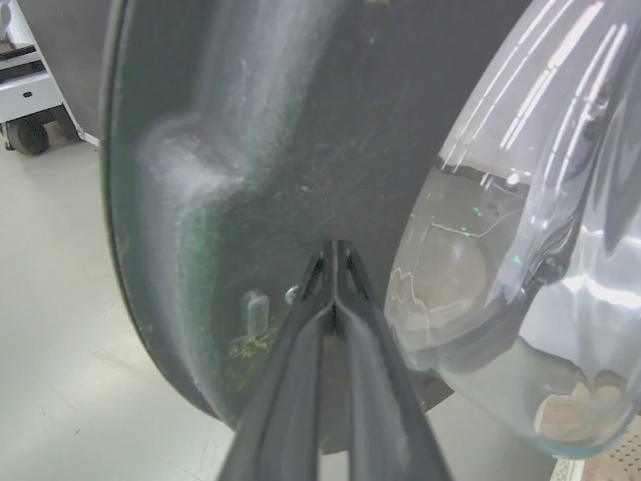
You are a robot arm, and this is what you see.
### is point 62,371 more distant from the lens than point 615,463
Yep.

### I'd like the distance from the camera to point 102,405. I need it in cm. Digits only.
64.6

### How far from the camera would you say point 95,401 is, in cm? Digits only.
65.4

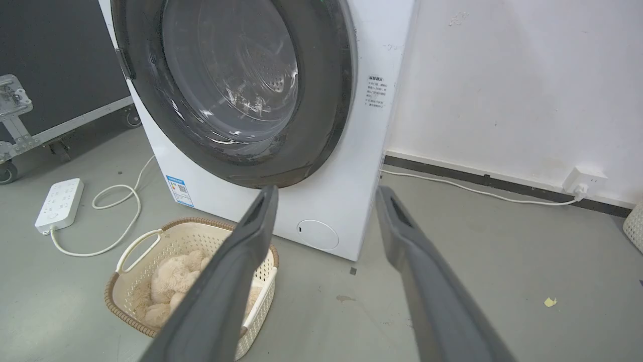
### is point 379,167 more distant from the lens than point 536,263
Nope.

### I'd like the distance from the camera to the white wall seen at 502,75. I need it in cm. Digits only.
75.1

### How far from the camera would you say point 476,32 is, in cm? Digits only.
71.6

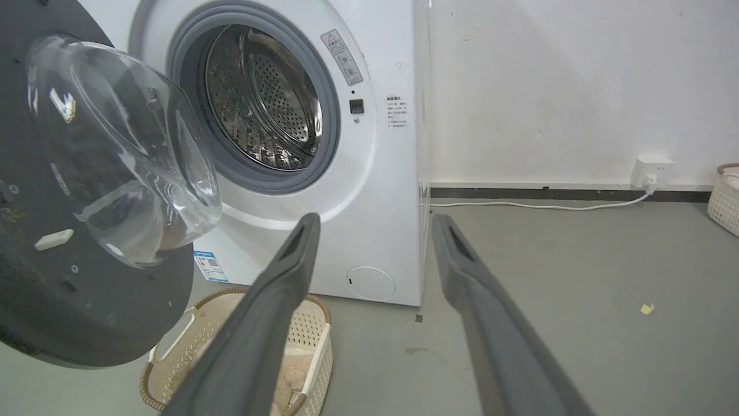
### is point 251,267 more distant from the lens than point 473,96
Nope.

### I'd like the distance from the camera to point 521,63. I need it in cm. Digits only.
80.8

### How far from the camera would you say point 476,35 is, in cm? Digits only.
80.1

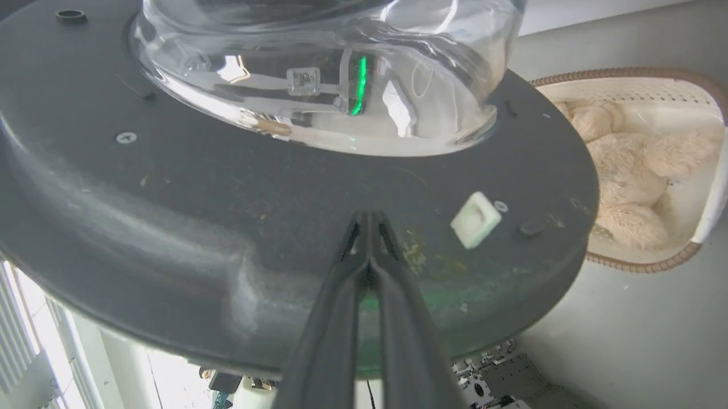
### is point 673,282 more distant from the lens than point 527,38
Nope.

### I'd like the distance from the camera to point 569,86. I need it in cm. Digits only.
39.0

### How far from the camera would you say point 651,80 is, in cm? Digits only.
30.8

